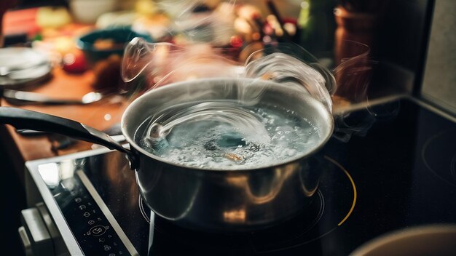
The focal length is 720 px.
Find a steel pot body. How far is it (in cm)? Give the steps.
Location: (221, 185)
Endpoints: (138, 164), (318, 161)
Apparent span = √((318 − 138)² + (164 − 161)²) = 180 px
Real span ≈ 16.5 cm
Distance = focal length × real span ÷ apparent span = 720 × 16.5 ÷ 180 = 66.0 cm
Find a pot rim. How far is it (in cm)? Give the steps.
Location: (222, 170)
Endpoints: (120, 125), (331, 135)
Apparent span = √((331 − 120)² + (135 − 125)²) = 211 px
Real span ≈ 19.5 cm
Distance = focal length × real span ÷ apparent span = 720 × 19.5 ÷ 211 = 66.5 cm
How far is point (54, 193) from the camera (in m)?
0.762
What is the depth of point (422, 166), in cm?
81.4
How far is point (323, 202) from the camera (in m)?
0.743
